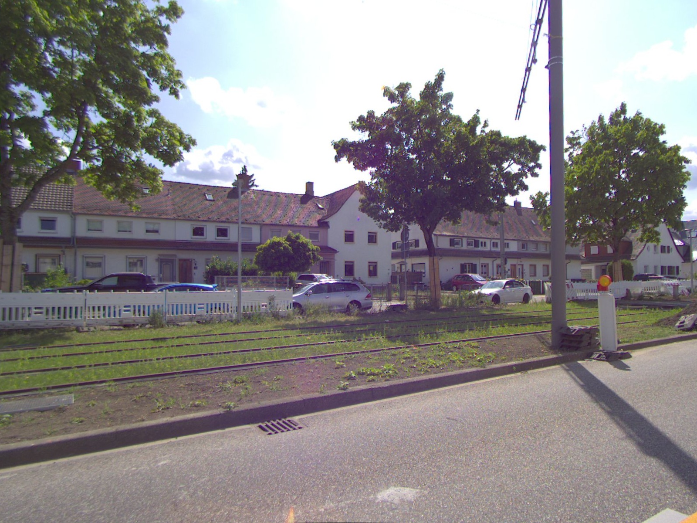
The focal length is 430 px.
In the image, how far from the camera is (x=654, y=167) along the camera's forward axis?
2709 centimetres

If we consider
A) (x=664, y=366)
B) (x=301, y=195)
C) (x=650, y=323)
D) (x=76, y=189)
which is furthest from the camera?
(x=301, y=195)

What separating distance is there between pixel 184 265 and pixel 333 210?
1330 centimetres

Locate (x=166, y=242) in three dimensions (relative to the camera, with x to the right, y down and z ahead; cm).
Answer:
(-1277, -126, 2998)

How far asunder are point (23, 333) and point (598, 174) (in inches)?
1109

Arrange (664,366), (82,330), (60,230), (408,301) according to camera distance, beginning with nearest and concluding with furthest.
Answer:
(664,366), (82,330), (408,301), (60,230)

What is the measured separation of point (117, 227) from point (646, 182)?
3436 cm

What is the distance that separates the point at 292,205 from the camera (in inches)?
1511

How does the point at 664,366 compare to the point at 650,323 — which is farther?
the point at 650,323

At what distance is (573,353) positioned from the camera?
8.13 metres

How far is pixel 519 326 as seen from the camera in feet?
39.4

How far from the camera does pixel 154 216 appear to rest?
30.2 metres

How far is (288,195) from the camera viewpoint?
39645mm

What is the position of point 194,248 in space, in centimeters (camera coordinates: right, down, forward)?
(-1135, -92, 3143)

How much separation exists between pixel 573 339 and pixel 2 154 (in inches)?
612

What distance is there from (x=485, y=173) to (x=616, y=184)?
34.5ft

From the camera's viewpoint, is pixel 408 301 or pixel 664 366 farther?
pixel 408 301

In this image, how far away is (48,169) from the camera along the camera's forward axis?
12.8 m

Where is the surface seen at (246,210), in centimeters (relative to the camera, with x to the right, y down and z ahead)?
(-822, -397, 3459)

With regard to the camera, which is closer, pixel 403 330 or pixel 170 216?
pixel 403 330

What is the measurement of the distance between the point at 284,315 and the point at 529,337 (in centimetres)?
801

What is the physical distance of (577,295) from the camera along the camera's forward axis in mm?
24087

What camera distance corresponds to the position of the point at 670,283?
94.6ft
